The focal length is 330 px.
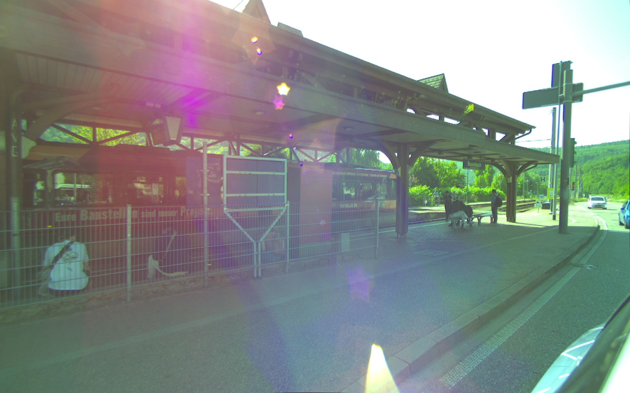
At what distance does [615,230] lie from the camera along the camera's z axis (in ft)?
46.2

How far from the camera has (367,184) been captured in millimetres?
25552

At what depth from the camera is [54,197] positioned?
11104 mm

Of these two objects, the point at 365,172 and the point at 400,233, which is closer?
the point at 400,233

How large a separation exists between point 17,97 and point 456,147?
12.1 metres

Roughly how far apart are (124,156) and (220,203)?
951cm

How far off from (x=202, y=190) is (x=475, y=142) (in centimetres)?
876

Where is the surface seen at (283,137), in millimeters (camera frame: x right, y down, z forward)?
(-781, -1560, 9542)

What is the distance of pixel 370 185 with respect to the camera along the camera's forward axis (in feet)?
84.9

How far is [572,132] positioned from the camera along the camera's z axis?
12.4m

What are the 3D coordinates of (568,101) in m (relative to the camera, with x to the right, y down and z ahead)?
(9.82, -3.35, 12.41)

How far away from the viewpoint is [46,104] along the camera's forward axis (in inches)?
186

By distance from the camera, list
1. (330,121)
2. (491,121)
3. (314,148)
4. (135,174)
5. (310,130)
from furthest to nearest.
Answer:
(314,148), (491,121), (135,174), (310,130), (330,121)

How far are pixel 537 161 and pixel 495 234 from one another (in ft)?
31.3

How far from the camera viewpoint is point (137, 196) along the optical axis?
1275 cm

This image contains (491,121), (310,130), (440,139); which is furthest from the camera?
(491,121)

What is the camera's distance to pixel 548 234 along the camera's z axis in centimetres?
1161

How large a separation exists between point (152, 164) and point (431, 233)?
11212 mm

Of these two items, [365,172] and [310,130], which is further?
[365,172]

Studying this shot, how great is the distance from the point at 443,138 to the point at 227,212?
7.32m

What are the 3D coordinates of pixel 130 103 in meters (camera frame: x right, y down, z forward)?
(-3.35, -1.61, 6.05)

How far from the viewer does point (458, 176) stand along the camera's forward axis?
256 ft

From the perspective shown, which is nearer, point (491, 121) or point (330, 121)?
point (330, 121)
